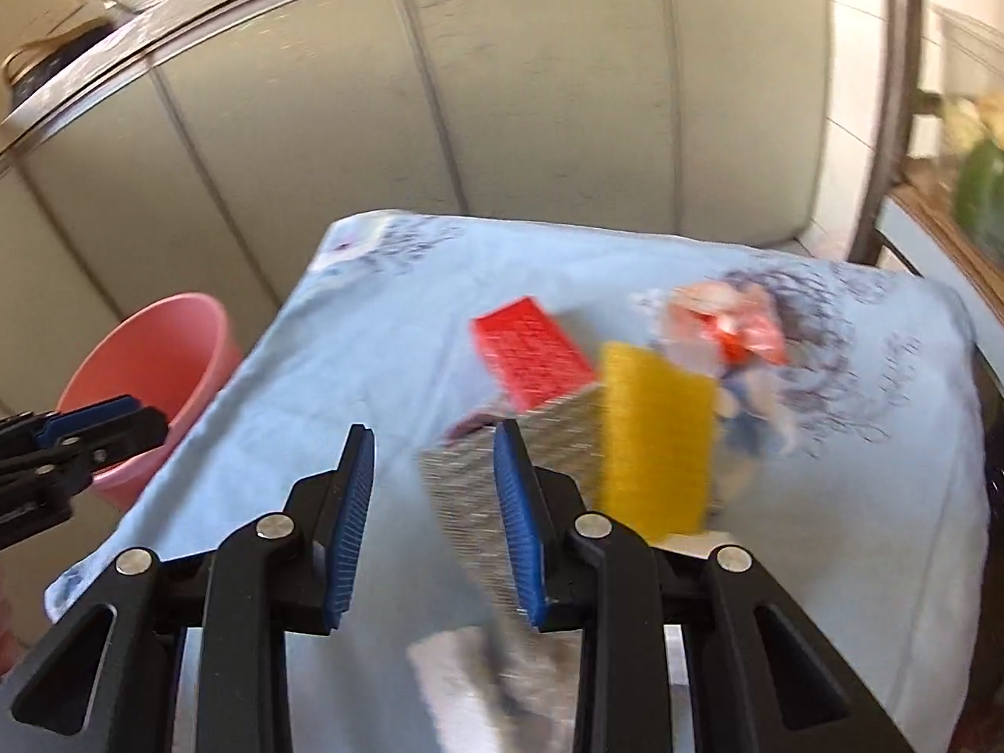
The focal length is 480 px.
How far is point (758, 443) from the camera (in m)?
0.20
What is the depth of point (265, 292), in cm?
88.1
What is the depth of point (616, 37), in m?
0.59
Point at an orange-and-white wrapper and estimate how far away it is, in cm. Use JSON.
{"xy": [726, 328], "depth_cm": 22.3}
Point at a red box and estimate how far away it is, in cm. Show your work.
Position in the image: (531, 356)
Edge pixels: (494, 376), (565, 332)
Apparent span = √((565 - 494)² + (376 - 332)²) = 84 px
Actual span ≈ 4.6 cm
Depth = focal length × actual span / apparent span = 480 × 4.6 / 84 = 26.3 cm
